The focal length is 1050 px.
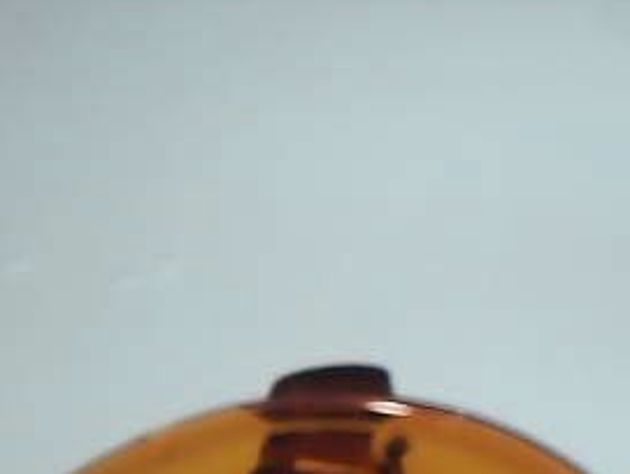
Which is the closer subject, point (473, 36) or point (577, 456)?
point (577, 456)

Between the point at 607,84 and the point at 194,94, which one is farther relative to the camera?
the point at 194,94

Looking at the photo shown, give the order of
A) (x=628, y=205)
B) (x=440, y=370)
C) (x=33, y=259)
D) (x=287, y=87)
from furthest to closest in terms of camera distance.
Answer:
(x=287, y=87) → (x=33, y=259) → (x=628, y=205) → (x=440, y=370)

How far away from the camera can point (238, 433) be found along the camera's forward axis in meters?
0.083

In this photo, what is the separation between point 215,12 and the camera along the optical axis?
41.7cm

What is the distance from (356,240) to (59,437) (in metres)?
0.088

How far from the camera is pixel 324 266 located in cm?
26.3

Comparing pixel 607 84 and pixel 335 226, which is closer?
pixel 335 226

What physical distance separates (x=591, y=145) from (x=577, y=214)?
3.6 cm

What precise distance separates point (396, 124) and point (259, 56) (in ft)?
0.252

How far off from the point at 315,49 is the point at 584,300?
0.563 feet

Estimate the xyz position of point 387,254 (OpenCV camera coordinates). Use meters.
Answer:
(0.018, 0.004, 0.262)

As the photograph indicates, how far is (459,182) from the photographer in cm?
28.6

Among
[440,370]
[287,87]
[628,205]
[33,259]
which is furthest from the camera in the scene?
[287,87]

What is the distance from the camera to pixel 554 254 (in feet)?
0.820

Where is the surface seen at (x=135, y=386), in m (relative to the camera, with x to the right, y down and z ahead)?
(-0.039, 0.033, 0.235)

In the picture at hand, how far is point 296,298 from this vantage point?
9.97 inches

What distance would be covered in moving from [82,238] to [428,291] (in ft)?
0.326

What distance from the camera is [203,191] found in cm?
30.4

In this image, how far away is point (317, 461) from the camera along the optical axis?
0.276 feet

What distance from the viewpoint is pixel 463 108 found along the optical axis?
322mm

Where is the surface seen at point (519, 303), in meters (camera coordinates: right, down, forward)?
(0.046, 0.015, 0.236)

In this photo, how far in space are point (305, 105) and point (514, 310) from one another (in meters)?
0.129
